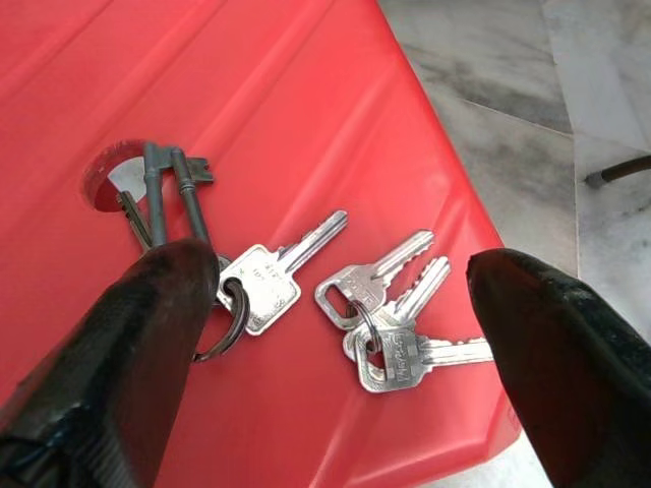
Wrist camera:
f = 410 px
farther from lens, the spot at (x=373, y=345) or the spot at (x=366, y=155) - The spot at (x=366, y=155)
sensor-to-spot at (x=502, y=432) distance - 11.5 centimeters
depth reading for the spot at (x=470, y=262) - 9.9 centimeters
